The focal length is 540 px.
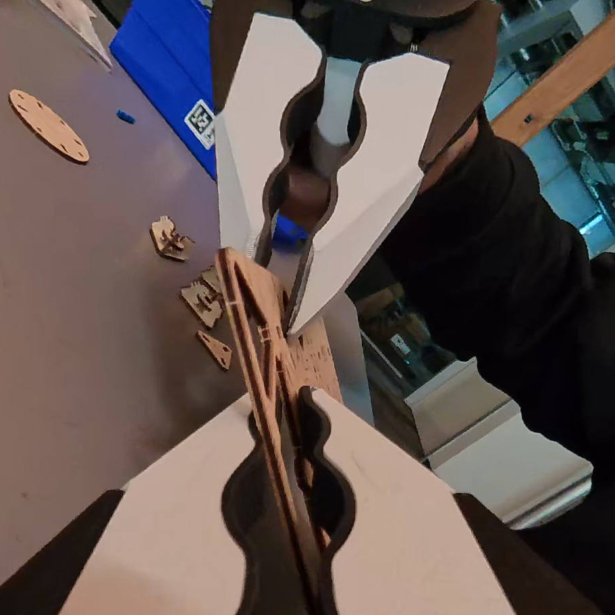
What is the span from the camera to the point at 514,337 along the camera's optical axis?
413mm

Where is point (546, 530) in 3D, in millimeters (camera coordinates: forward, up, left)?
(332, -146, -157)

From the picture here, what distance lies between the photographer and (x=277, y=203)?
183 millimetres

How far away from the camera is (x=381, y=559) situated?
0.245 ft

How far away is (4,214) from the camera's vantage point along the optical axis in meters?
0.264

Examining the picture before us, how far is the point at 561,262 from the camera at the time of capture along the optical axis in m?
0.402

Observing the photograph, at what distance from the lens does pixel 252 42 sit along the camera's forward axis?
0.196 meters

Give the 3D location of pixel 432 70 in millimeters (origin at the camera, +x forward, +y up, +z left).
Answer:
(196, 70, -39)

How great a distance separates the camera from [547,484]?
10.456 feet

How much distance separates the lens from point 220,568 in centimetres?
7.2

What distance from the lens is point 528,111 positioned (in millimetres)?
3029
